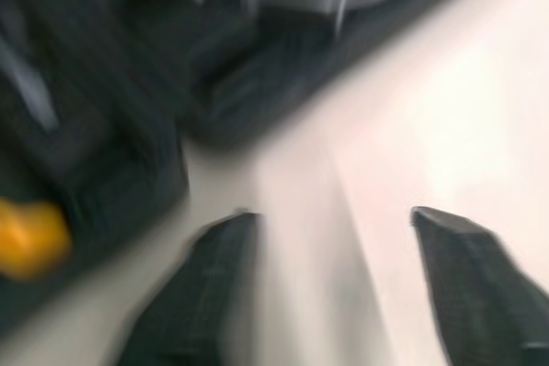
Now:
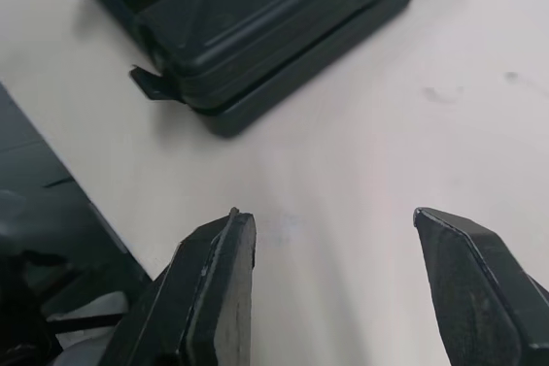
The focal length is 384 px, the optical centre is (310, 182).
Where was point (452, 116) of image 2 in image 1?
[368, 362]
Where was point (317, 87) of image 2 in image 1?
[141, 267]
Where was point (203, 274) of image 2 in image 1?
on the gripper
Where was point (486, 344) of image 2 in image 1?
on the gripper
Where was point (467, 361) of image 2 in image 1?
on the gripper
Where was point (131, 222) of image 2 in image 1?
out of view
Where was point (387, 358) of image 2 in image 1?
out of view
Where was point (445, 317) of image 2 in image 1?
on the gripper
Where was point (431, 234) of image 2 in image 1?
on the gripper
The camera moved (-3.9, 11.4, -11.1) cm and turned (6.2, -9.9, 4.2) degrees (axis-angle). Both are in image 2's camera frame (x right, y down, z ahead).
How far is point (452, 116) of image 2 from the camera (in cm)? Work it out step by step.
In image 1: (368, 362)
Lens distortion: small
With the camera's turn undone = (368, 362) rotated by (-6.2, 9.9, -4.2) degrees = (461, 418)
Shift in y = 418 - 116 = 302 px
Pixels from centre = 418 - 182 = 236 px
Depth = (focal length * move down - pixels from centre * move ahead) / shift = (384 * 11.4 - 236 * (-11.1)) / 302 = (4377.6 - (-2619.6)) / 302 = 6997.2 / 302 = 23.2 cm
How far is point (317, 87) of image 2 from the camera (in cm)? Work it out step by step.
In image 1: (141, 267)
Lens distortion: small
With the camera's turn undone = (141, 267) rotated by (-6.2, 9.9, -4.2) degrees = (219, 315)
Shift in y = 315 - 87 = 228 px
Pixels from centre = 315 - 182 = 133 px
Depth = (focal length * move down - pixels from centre * move ahead) / shift = (384 * 11.4 - 133 * (-11.1)) / 228 = (4377.6 - (-1476.3)) / 228 = 5853.9 / 228 = 25.7 cm
